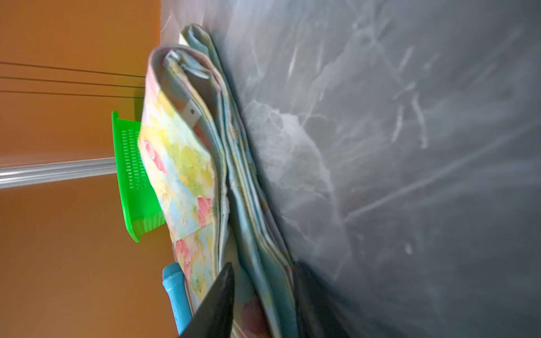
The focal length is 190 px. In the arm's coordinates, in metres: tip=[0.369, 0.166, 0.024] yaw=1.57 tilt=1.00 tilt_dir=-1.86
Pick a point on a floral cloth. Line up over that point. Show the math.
Floral cloth: pixel (198, 162)
Going straight down, the gripper lands at: (279, 266)
Error right in the image ≈ -0.056 m
Error up in the image ≈ 0.045 m
Image right, in the arm's axes = (cos(yaw), sin(yaw)) = (cos(1.57), sin(1.57)) = (0.001, 1.000)
Image up, in the arm's axes = (-sin(yaw), cos(yaw)) = (-1.000, 0.001)
Move = error right * image right + error up * image up = -0.056 * (0.001, 1.000) + 0.045 * (-1.000, 0.001) = (-0.045, -0.056) m
New position = tip + move = (0.369, 0.166) + (-0.045, -0.056) = (0.324, 0.110) m
Length of the move = sqrt((-0.045)^2 + (-0.056)^2) = 0.072 m
Lined up before moving (within 0.02 m)? 0.072 >= 0.02, so no
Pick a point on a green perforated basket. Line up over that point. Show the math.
Green perforated basket: pixel (143, 215)
Going straight down, the gripper lands at: (279, 266)
Error right in the image ≈ -0.393 m
Error up in the image ≈ -0.120 m, after correcting for the viewing angle (in raw pixels, the point is above the landing spot)
Image right, in the arm's axes = (cos(yaw), sin(yaw)) = (cos(1.57), sin(1.57)) = (0.001, 1.000)
Image up, in the arm's axes = (-sin(yaw), cos(yaw)) = (-1.000, 0.001)
Move = error right * image right + error up * image up = -0.393 * (0.001, 1.000) + (-0.120) * (-1.000, 0.001) = (0.120, -0.393) m
New position = tip + move = (0.369, 0.166) + (0.120, -0.393) = (0.489, -0.227) m
Length of the move = sqrt(0.120^2 + (-0.393)^2) = 0.411 m
Lined up before moving (within 0.02 m)? 0.411 >= 0.02, so no
